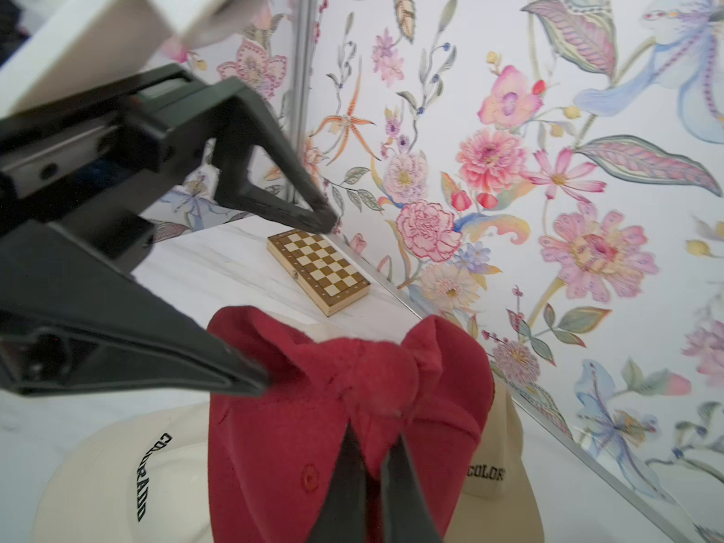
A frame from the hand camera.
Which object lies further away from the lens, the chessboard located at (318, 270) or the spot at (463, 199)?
The farther one is the chessboard located at (318, 270).
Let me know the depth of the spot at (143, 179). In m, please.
Looks like 0.123 meters.
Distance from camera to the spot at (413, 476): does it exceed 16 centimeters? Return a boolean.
false
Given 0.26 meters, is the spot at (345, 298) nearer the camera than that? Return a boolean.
false
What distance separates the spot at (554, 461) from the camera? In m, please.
0.520 meters, roughly.
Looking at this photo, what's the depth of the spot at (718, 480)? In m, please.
0.458 meters from the camera.
